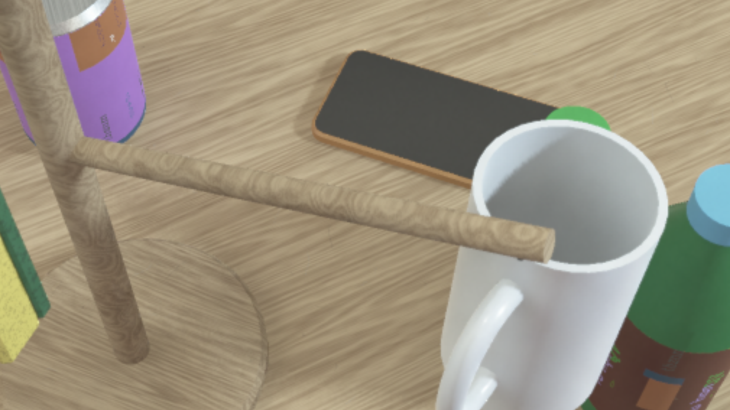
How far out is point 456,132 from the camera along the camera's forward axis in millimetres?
674

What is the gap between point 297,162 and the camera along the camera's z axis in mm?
671

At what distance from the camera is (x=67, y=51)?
594 millimetres

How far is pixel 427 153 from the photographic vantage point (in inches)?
26.19

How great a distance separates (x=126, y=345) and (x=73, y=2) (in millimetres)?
177

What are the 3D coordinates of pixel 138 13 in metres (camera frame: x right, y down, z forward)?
(-0.144, -0.121, 0.736)

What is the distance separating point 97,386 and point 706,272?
0.977 feet

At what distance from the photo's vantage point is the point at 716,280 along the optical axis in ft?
1.523

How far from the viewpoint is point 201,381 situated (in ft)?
1.889

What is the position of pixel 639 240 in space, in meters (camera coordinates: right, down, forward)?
(0.097, 0.013, 0.414)

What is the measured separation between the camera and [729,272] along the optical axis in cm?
46.2

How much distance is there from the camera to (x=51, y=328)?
59.2 centimetres

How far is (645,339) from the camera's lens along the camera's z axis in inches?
19.54

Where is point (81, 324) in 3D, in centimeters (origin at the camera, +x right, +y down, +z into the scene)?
(-14.7, 6.2, 59.3)
